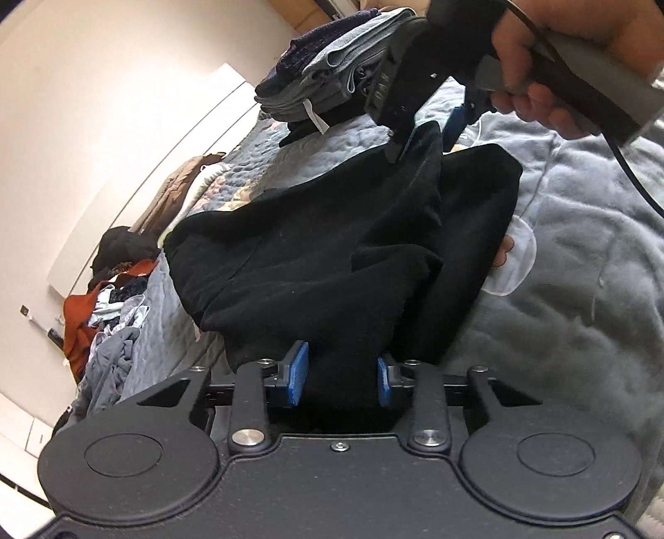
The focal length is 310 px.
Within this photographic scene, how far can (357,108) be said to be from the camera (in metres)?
0.538

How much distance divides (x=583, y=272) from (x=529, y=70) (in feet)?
0.375

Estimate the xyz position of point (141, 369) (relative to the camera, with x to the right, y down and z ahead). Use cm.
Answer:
(-39.2, 19.1, 50.0)

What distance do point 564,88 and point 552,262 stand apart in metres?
0.101

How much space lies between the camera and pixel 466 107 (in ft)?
0.721

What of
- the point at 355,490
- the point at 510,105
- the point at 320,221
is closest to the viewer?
the point at 355,490

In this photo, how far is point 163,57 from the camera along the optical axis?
1312 mm

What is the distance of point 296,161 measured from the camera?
61.6 centimetres

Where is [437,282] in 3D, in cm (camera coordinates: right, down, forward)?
(6.1, 0.6, 18.8)

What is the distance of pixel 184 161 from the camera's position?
4.726 ft

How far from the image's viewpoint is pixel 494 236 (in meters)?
0.187

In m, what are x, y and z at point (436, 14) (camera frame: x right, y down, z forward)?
(0.056, -0.150, 0.126)

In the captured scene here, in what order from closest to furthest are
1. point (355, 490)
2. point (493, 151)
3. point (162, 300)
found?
point (355, 490) < point (493, 151) < point (162, 300)

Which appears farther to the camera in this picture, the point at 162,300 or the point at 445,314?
the point at 162,300

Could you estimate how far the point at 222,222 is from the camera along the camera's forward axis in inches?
15.90

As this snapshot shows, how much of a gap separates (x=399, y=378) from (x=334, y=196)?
0.840ft

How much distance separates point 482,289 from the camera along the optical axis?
7.15 inches

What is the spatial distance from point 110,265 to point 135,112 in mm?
918

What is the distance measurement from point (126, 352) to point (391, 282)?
26.91 inches

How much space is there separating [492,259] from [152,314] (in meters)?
0.763

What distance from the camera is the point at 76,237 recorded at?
1.271m

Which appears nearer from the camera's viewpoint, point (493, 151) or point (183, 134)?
point (493, 151)
